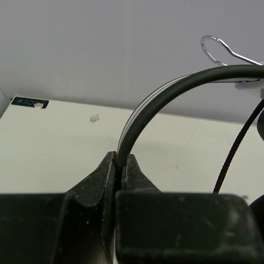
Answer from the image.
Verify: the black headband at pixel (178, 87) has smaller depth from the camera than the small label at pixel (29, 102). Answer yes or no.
Yes.
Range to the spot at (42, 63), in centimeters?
55.7 centimeters.
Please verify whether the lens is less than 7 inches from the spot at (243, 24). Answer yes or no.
No.
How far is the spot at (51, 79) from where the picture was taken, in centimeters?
59.7 centimeters.
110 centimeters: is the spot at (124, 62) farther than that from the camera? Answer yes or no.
No.
